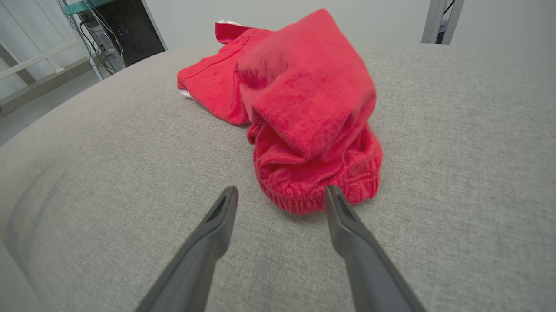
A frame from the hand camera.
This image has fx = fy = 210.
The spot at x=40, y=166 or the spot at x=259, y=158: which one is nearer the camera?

the spot at x=259, y=158

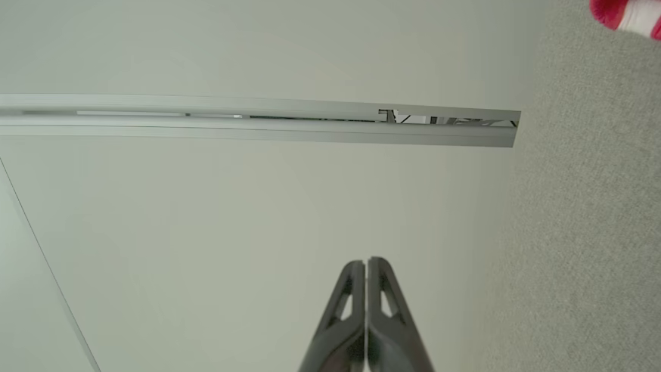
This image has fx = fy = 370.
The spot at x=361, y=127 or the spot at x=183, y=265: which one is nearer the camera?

the spot at x=361, y=127

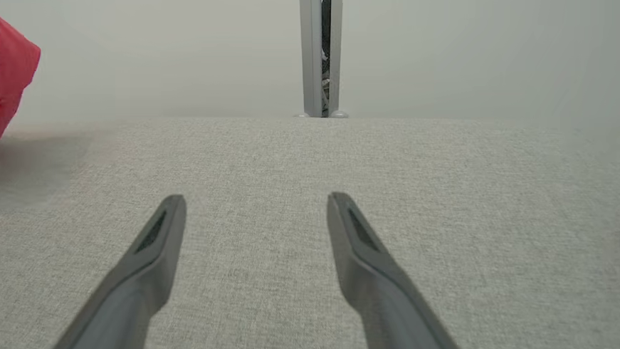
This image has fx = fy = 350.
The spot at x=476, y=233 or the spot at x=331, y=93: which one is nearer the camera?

the spot at x=476, y=233

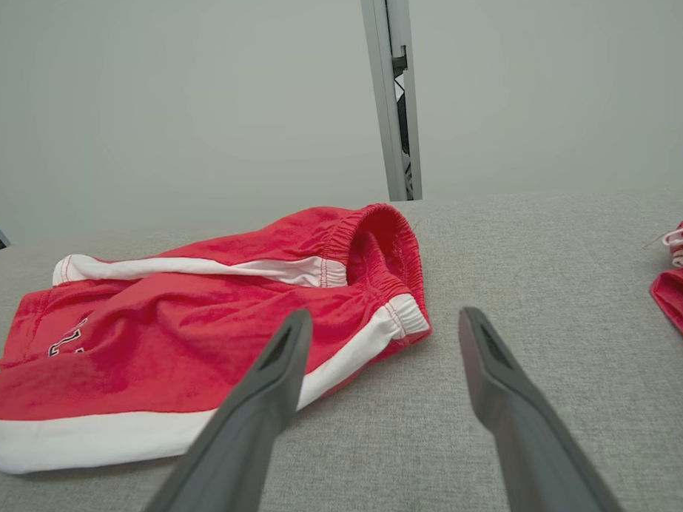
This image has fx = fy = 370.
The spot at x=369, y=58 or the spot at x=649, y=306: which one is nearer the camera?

the spot at x=649, y=306

